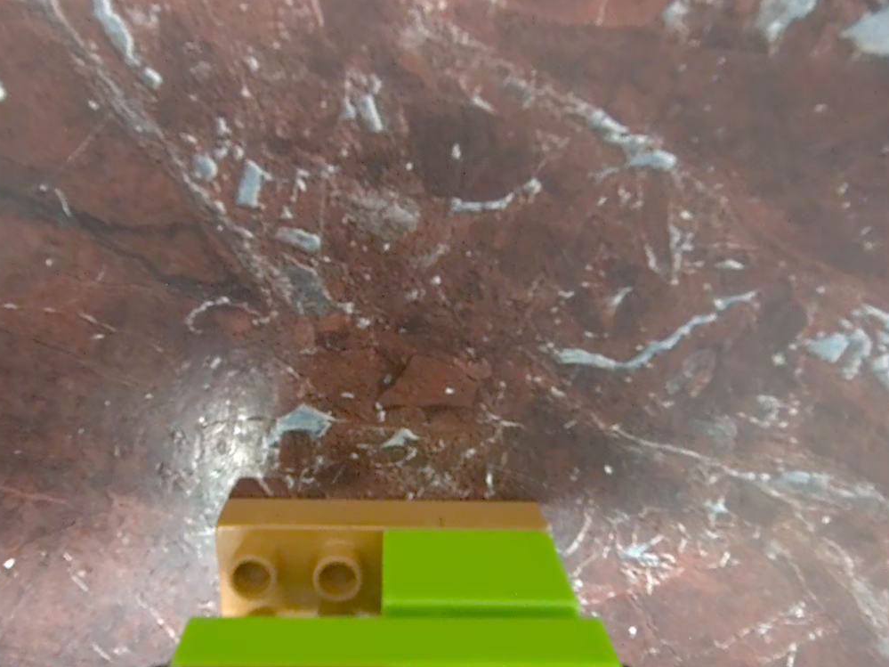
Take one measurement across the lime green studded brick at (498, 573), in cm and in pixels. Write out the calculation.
True size ~ 3.2 cm
Opposite edges: (382, 573), (566, 574)
Size in the image = sqrt((566 - 382)**2 + (574 - 573)**2) = 184 px
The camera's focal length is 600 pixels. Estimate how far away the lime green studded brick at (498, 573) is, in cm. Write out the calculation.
Depth = focal length * true size / size in the image = 600 * 3.2 / 184 = 10.4 cm
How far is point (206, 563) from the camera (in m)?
0.128
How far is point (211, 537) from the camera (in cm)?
12.6
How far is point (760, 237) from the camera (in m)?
0.108
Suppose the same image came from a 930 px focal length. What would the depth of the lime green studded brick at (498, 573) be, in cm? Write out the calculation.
Depth = focal length * true size / size in the image = 930 * 3.2 / 184 = 16.2 cm
